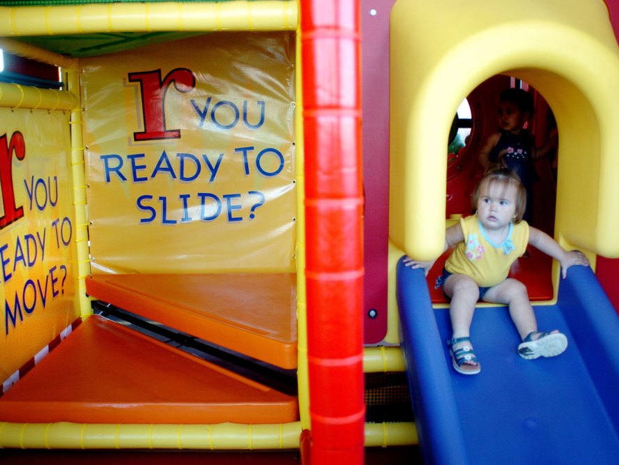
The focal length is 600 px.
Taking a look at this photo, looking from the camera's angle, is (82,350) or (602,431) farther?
(82,350)

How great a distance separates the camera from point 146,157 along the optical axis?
123 inches

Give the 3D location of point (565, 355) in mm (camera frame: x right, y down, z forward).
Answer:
(892, 428, 2101)

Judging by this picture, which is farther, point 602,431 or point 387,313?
point 387,313

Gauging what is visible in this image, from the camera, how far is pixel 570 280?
2.22 metres

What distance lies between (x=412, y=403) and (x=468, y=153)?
5.08 ft

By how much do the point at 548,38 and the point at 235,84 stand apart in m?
1.58

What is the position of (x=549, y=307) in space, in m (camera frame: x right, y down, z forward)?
(0.91, 0.28, 2.28)

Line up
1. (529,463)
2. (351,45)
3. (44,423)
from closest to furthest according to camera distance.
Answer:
(351,45), (529,463), (44,423)

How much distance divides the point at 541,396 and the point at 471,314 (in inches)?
14.1

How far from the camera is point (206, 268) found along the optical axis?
3.20 meters

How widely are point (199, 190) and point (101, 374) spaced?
3.60 ft

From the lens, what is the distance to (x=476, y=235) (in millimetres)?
2275

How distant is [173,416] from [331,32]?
1.49m

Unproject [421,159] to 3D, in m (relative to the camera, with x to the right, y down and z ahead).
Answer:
(0.35, -0.23, 1.92)

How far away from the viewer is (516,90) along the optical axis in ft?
9.30

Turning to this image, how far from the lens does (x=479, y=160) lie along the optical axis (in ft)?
9.83

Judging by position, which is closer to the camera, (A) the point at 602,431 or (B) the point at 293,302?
(A) the point at 602,431

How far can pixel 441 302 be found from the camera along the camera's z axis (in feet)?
7.61

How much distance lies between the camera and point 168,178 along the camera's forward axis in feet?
10.3

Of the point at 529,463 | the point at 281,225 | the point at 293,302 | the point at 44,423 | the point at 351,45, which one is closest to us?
the point at 351,45

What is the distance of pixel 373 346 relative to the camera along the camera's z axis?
2.44 m

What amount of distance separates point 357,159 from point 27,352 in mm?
1773
